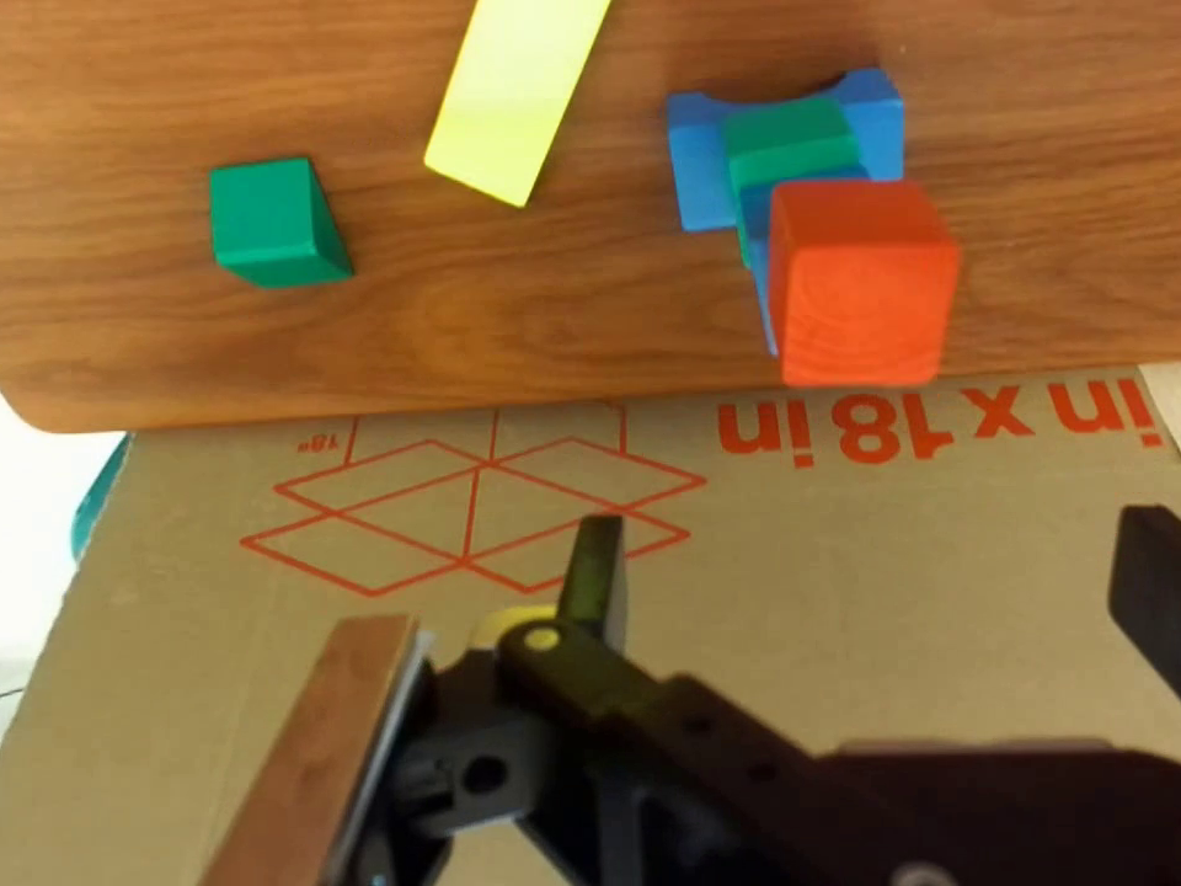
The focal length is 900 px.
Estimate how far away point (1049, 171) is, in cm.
27.2
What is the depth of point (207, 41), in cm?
24.0
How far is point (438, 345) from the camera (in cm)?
30.2
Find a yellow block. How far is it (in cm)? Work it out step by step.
Position in the image: (513, 100)
Edges: (457, 60), (567, 106)
Apparent size = √((567 - 457)² + (106 - 60)²) = 119 px
True size ≈ 3.0 cm
Distance from the camera = focal length · true size / apparent size = 900 · 3.0 / 119 = 22.7 cm
